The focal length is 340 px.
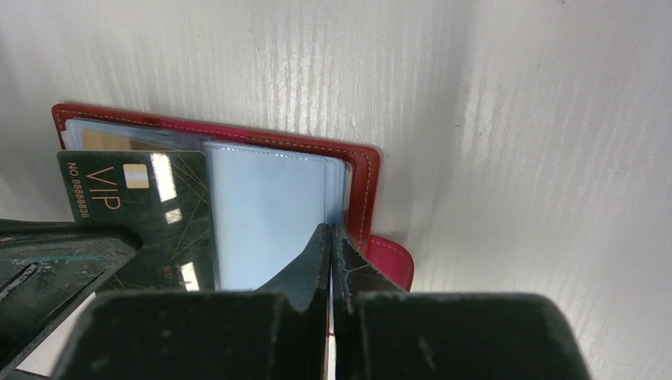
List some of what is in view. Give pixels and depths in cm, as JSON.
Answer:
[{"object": "red card holder", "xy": [366, 183], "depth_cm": 14.5}, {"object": "dark green VIP card", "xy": [135, 214], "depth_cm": 15.1}]

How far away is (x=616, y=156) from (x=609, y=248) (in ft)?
0.13

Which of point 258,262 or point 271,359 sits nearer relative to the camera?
point 271,359

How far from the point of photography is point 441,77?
122 millimetres

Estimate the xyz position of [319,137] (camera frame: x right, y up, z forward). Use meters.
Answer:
(-0.006, 0.022, 0.142)

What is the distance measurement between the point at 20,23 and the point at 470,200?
21.1 centimetres

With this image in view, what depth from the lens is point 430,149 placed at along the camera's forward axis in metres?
0.13

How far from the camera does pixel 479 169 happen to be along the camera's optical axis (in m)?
0.13

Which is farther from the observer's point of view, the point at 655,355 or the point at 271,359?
the point at 655,355

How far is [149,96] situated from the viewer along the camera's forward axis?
153mm

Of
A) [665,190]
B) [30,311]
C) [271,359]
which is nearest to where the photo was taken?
[271,359]

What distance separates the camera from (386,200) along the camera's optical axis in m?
0.15

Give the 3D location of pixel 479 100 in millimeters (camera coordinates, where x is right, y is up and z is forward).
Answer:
(52, 33, 123)

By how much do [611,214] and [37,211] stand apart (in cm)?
29.2

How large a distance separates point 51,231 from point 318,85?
0.414ft

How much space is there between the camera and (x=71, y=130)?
6.24 inches

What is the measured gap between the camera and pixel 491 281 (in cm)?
15.2

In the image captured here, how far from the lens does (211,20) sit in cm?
13.3
